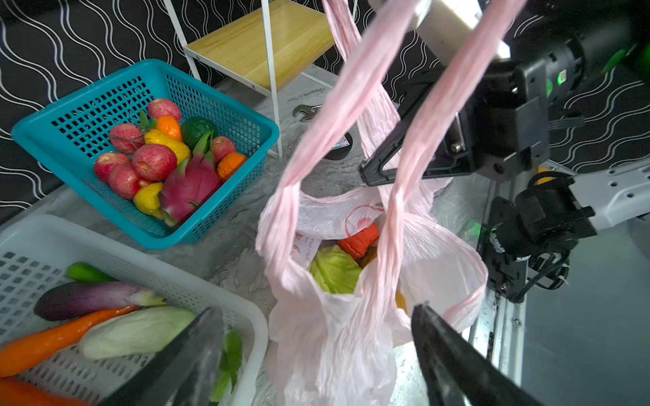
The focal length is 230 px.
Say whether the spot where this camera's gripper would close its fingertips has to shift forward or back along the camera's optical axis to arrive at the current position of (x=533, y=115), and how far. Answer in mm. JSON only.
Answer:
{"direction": "forward", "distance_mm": 27}

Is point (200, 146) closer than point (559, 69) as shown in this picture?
No

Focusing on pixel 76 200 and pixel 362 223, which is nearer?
pixel 362 223

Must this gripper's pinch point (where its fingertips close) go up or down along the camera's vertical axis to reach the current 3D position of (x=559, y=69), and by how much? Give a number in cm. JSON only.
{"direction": "up", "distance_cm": 12.4}

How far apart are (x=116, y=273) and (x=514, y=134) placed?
455mm

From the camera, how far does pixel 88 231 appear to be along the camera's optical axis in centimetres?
28.4

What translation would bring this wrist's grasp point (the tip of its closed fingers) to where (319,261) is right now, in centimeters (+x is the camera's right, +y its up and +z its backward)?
(0.2, -4.6, -23.3)

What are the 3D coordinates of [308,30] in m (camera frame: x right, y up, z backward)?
(-0.023, 0.313, -0.479)

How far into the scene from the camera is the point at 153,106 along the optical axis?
0.47m

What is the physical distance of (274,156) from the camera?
505 millimetres

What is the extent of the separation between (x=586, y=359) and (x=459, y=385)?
510mm

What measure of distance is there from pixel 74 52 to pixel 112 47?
0.06 metres

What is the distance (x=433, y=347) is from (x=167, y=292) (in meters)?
0.33

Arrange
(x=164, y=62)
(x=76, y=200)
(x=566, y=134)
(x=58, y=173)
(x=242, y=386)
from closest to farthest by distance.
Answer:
(x=242, y=386) → (x=58, y=173) → (x=76, y=200) → (x=164, y=62) → (x=566, y=134)

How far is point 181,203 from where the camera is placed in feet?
1.13

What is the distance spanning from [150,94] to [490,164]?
0.62 metres

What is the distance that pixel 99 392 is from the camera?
0.916ft

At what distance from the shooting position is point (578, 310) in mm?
388

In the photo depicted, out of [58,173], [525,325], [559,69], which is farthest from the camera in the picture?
[525,325]

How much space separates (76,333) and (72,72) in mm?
398

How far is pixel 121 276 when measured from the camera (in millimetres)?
315

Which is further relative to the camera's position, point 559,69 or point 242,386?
point 242,386

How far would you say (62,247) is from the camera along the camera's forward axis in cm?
31.0

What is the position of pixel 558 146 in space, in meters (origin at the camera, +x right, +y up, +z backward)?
(0.607, 0.101, -0.575)

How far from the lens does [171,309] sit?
29.7 centimetres

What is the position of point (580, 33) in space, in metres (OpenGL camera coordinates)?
(0.172, 0.095, -0.148)

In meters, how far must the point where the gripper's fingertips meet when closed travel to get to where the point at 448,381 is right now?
0.05
